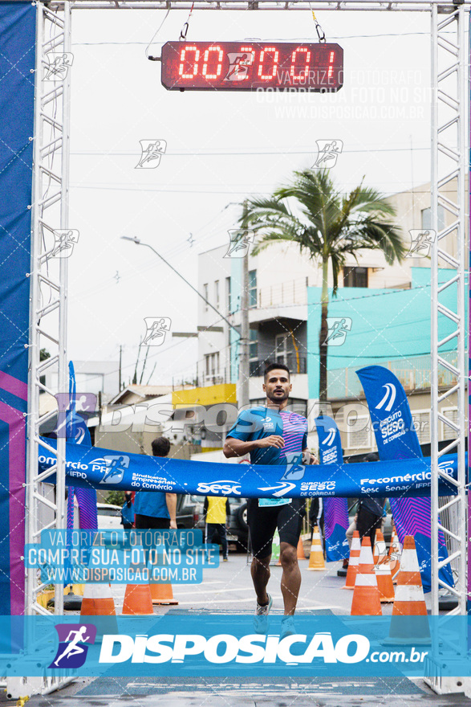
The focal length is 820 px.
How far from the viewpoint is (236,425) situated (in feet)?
20.7

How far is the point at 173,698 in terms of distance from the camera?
15.8 ft

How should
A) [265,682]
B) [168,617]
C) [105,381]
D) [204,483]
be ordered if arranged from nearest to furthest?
[265,682]
[204,483]
[168,617]
[105,381]

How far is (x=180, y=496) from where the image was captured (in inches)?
734

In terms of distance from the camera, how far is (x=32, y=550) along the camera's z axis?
17.4ft

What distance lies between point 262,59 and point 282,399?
8.11 ft

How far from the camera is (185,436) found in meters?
27.8

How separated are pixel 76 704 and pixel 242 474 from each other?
208 centimetres

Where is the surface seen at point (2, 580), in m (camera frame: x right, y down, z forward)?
(-1.51, 1.47, 5.33)

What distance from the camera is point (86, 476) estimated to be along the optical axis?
6145 millimetres

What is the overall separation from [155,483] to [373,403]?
8.55ft

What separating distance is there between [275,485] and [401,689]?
64.5 inches

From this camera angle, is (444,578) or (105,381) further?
(105,381)

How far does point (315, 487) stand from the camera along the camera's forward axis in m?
6.12

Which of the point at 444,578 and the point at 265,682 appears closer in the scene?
the point at 265,682

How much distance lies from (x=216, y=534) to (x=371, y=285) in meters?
20.8

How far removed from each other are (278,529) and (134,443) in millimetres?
20903

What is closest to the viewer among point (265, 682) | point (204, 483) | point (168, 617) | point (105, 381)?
point (265, 682)

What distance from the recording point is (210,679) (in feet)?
17.3

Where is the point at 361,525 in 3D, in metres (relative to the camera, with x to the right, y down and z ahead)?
(1.77, 2.41, 11.52)

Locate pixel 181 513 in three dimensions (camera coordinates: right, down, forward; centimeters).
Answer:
(-124, 368, 1892)

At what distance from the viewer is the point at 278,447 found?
235 inches

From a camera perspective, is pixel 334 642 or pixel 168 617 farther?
pixel 168 617
